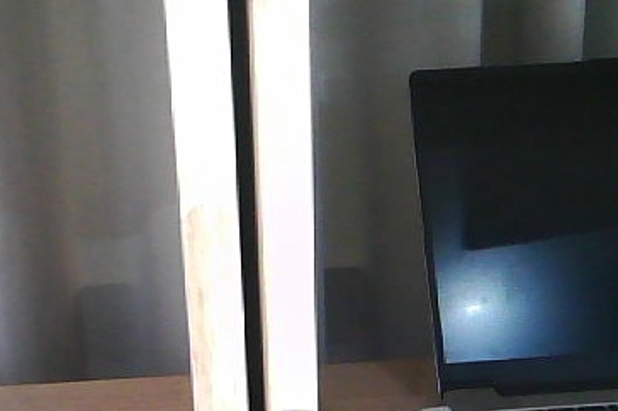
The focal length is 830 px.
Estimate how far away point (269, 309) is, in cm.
26.5
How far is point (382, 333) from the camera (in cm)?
69.2
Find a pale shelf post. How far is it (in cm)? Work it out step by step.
Pixel: (194, 129)
Endpoints: (177, 173), (235, 169)
Apparent size = sqrt((235 - 177)**2 + (173 - 169)**2) = 58 px
Physical size ~ 1.8 cm
Depth = focal length * physical size / apparent size = 830 * 1.8 / 58 = 25.8 cm
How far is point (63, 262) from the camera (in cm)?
67.2
